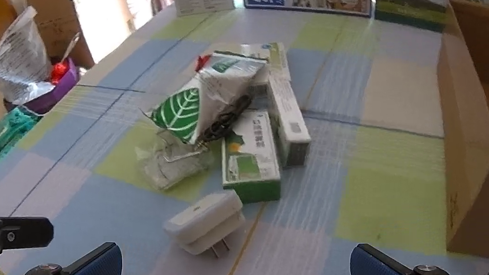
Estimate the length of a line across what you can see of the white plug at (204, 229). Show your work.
True size ≈ 6.0 cm
Edge pixels: (179, 246), (242, 206)
Apparent size = √((242 - 179)² + (246 - 206)²) = 75 px
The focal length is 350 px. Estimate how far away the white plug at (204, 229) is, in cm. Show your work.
Depth = focal length · true size / apparent size = 350 · 6.0 / 75 = 28.0 cm
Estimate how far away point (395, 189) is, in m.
0.340
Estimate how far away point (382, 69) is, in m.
0.499
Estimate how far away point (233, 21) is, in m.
0.680
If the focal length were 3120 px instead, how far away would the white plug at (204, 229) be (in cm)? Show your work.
Depth = focal length · true size / apparent size = 3120 · 6.0 / 75 = 249.6 cm
